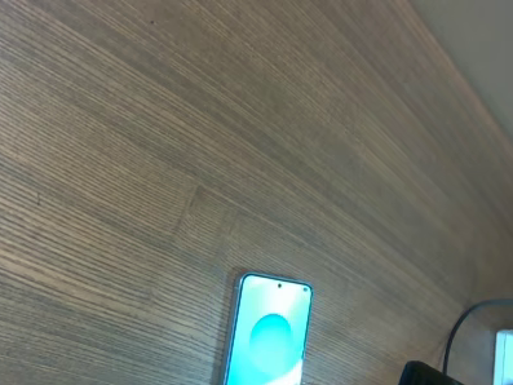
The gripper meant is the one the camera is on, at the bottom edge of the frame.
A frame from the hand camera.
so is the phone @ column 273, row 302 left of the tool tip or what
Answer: No.
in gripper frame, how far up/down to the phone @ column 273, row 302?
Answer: 0.105 m down.
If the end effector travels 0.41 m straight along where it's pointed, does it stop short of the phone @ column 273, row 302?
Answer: No.
